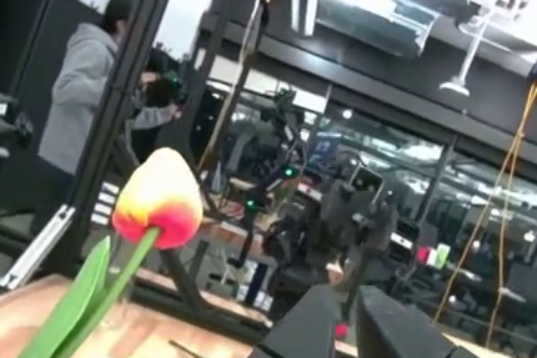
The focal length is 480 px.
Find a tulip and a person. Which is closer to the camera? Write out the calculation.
Tulip: pixel (157, 198), depth ~ 17.9 cm
Person: pixel (83, 76), depth ~ 188.5 cm
Comparison: 17.9 < 188.5
Answer: tulip
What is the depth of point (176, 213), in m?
0.180
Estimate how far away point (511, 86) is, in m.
4.673
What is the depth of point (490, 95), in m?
4.713
